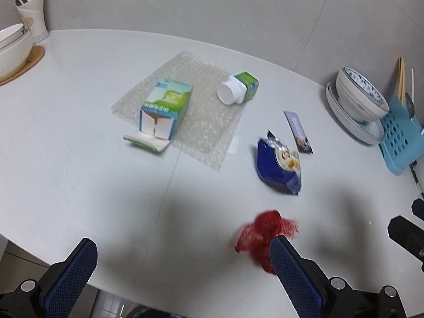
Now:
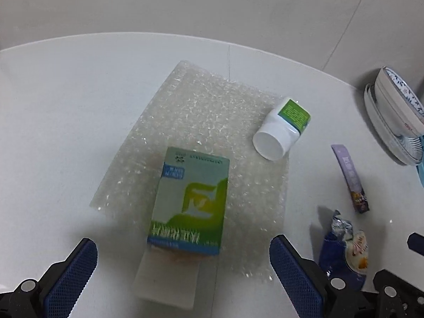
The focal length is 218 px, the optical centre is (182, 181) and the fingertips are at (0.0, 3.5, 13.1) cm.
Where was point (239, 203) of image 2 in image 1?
[202, 121]
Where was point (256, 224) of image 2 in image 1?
[212, 128]
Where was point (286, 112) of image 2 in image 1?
[240, 76]
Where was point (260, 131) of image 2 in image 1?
[221, 84]
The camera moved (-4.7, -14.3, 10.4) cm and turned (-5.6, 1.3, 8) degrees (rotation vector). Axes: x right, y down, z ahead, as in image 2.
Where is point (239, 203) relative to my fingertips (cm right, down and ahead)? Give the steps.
Match in image 1: (202, 121)
Lens distortion: small
Without the rotation = (202, 121) rotated by (5.6, -1.3, -8) degrees = (187, 96)
Disparity in y = 96 - 203 = -107 px
Pixels from centre = 96 - 181 = -85 px
Depth = (focal length · move down - pixels from centre · move ahead) / disparity = (218 · (-14.3) - (-85) · 10.4) / (-107) = (-3117.4 - (-884)) / (-107) = -2233.4 / (-107) = 20.9 cm
Right of the camera = (x - centre x) · depth / focal length = (239 - 182) · 20.9 / 218 = 5.5 cm
Down from the camera = (y - centre y) · depth / focal length = (203 - 181) · 20.9 / 218 = 2.1 cm
Offset = (right, down, depth) - fingertips = (5.5, 2.1, 20.9) - (0.0, 3.5, 13.1) = (5.5, -1.4, 7.8) cm
Would the fingertips close on that exact spot? no
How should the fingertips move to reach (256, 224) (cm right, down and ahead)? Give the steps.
Match in image 1: (212, 128)
Lens distortion: small
Without the rotation = (212, 128) rotated by (5.6, -1.3, -8) degrees = (198, 102)
Disparity in y = 102 - 224 = -122 px
Pixels from centre = 102 - 181 = -79 px
Depth = (focal length · move down - pixels from centre · move ahead) / disparity = (218 · (-14.3) - (-79) · 10.4) / (-122) = (-3117.4 - (-821.6)) / (-122) = -2295.8 / (-122) = 18.8 cm
Right of the camera ≈ 6.8 cm
Down from the camera ≈ 3.9 cm
Offset = (right, down, depth) - fingertips = (6.8, 3.9, 18.8) - (0.0, 3.5, 13.1) = (6.8, 0.4, 5.7) cm
Would the fingertips close on that exact spot? no
